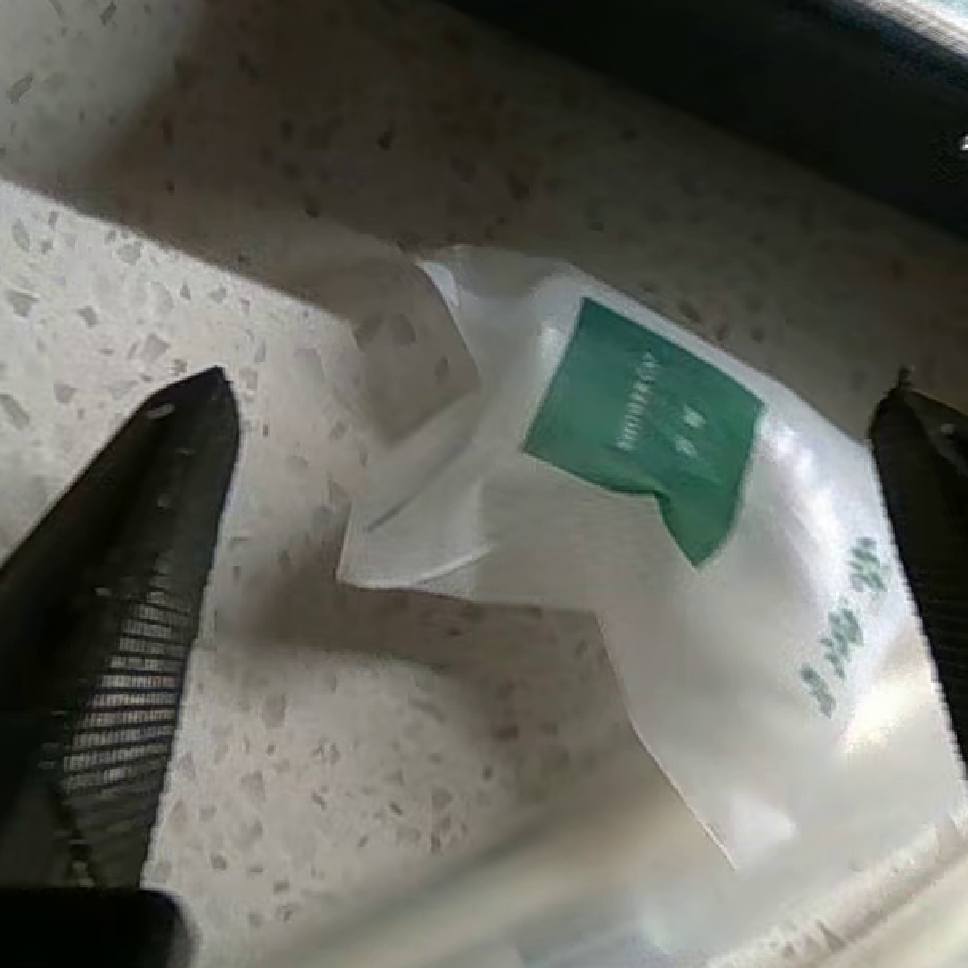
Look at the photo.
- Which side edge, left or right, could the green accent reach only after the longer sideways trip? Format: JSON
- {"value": "left"}
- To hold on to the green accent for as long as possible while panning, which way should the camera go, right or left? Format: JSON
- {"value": "right"}
